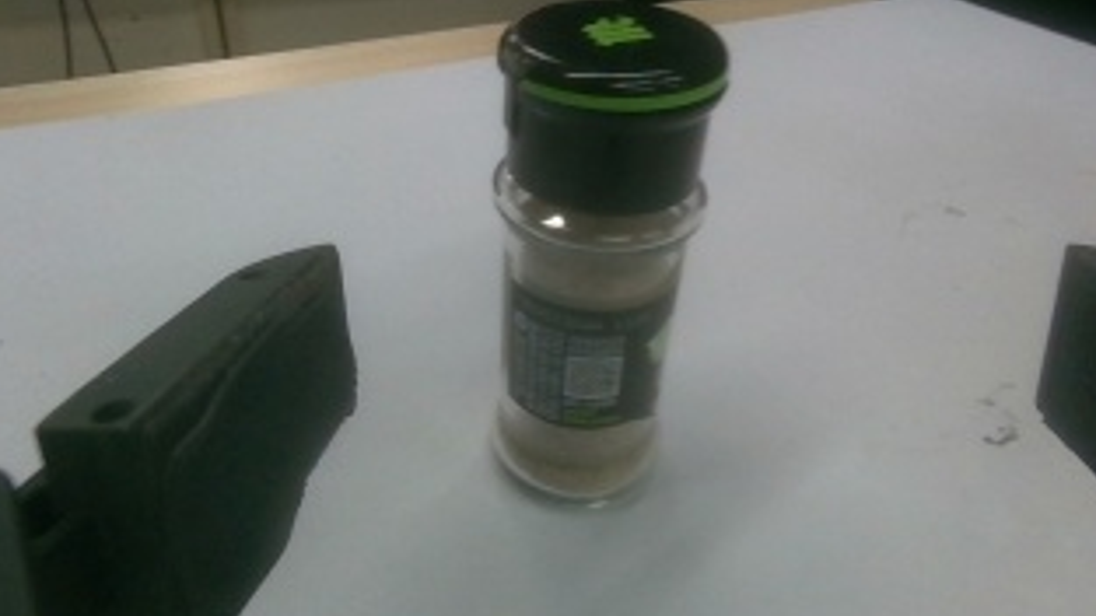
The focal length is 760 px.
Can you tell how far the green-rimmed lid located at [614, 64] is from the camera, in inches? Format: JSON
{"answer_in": 5.1}
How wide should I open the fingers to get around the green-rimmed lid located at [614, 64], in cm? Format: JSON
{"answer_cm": 3.5}
